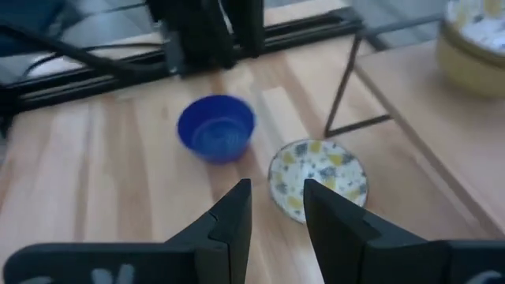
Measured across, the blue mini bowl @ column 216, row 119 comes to 11.2 centimeters.
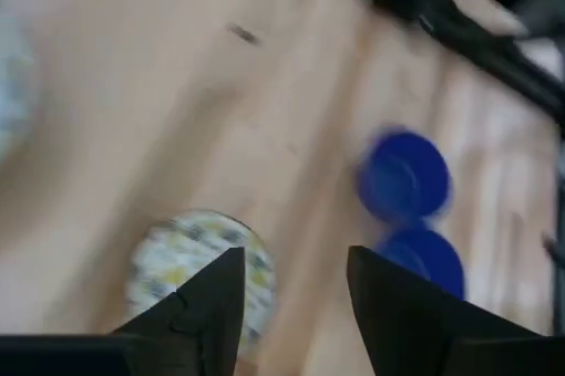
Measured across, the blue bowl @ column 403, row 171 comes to 10.8 centimeters.
